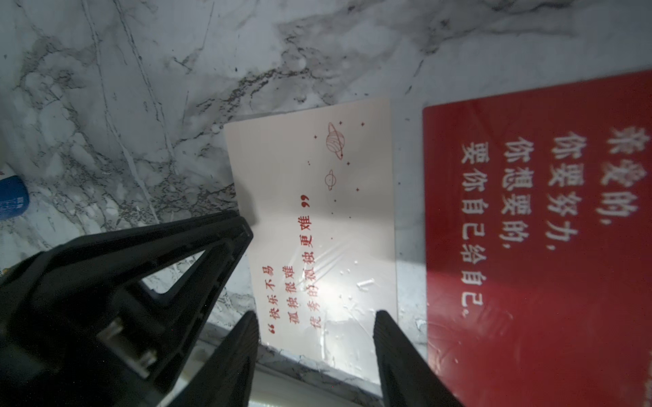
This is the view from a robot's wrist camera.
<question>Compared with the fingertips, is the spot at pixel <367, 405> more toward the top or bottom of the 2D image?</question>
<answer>Bottom.</answer>
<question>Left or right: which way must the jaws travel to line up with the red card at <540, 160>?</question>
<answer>right</answer>
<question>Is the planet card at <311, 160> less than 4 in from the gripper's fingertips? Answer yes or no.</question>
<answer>Yes.</answer>
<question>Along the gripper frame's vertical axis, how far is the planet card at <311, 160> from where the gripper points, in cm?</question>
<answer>5 up</answer>
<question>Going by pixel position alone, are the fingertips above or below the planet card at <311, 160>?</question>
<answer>Below.</answer>
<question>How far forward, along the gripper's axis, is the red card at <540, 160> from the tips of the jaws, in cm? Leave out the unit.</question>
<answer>2</answer>
